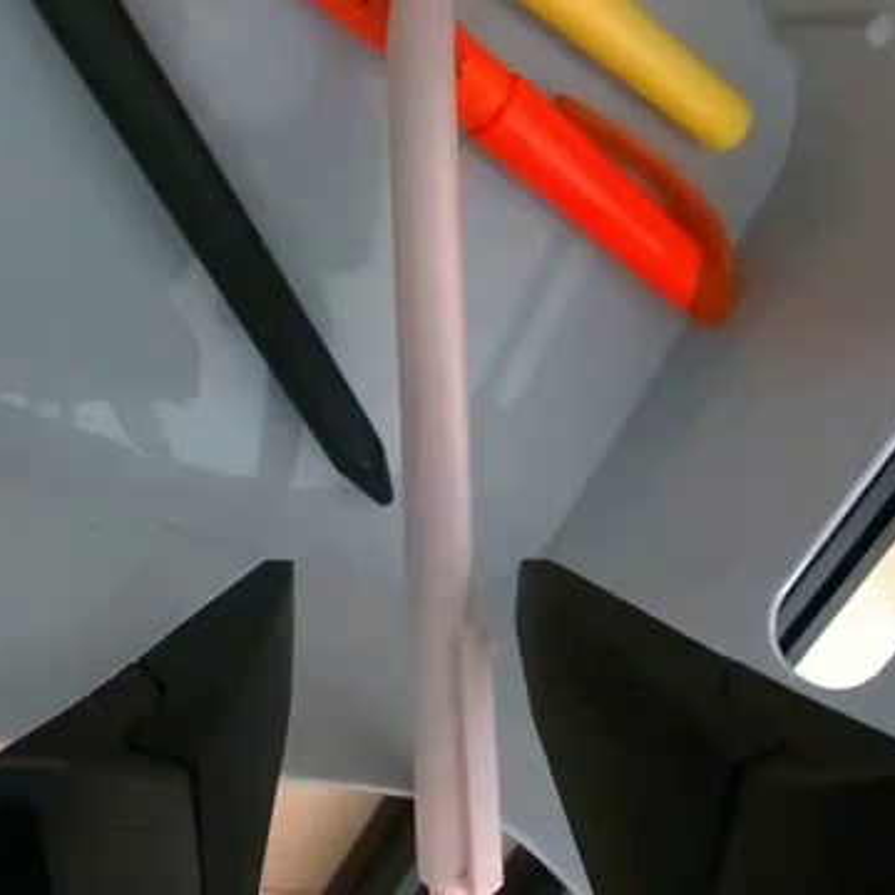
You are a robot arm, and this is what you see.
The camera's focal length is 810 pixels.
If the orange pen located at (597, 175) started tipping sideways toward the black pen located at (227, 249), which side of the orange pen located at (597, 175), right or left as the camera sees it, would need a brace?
left
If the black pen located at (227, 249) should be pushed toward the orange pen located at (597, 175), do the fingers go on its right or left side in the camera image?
left
